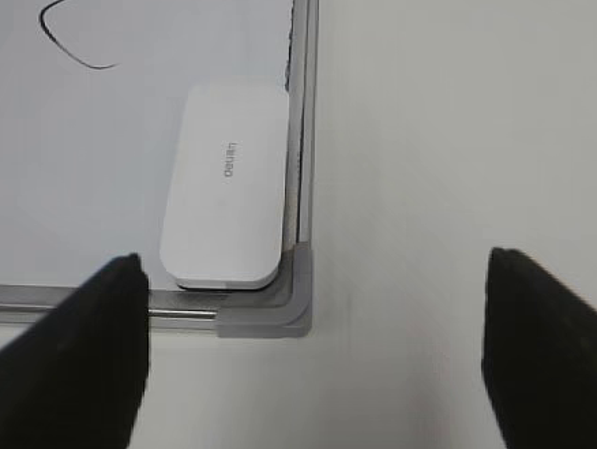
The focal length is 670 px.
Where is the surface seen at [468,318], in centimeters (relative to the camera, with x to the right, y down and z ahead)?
(9.0, 4.9, 35.7)

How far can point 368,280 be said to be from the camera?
0.37m

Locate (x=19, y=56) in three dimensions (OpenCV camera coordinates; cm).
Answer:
(-18.4, -11.1, 44.3)

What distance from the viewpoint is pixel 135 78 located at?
434 mm

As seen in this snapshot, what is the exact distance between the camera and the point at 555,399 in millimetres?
95

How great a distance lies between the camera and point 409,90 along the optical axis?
43.8cm

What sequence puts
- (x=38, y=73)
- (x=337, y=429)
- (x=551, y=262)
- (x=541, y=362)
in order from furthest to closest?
(x=38, y=73)
(x=551, y=262)
(x=337, y=429)
(x=541, y=362)

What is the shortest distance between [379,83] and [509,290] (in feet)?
1.14

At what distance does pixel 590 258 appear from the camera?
1.231ft

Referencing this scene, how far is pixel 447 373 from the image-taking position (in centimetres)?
34.3

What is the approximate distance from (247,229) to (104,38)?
0.648 ft

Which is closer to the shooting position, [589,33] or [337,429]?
[337,429]

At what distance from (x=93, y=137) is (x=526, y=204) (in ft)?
0.86

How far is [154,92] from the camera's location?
1.403ft

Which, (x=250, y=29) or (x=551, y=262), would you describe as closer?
(x=551, y=262)

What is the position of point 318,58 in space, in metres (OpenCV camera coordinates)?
(0.014, -0.115, 0.453)

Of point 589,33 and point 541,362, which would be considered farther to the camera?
point 589,33

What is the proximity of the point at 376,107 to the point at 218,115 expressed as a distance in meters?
0.11

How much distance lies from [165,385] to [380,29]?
280 millimetres

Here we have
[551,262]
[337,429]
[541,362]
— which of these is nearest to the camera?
[541,362]

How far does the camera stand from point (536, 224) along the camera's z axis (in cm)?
38.6

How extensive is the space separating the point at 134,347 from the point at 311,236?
27.2 cm

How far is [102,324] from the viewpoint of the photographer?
97 mm
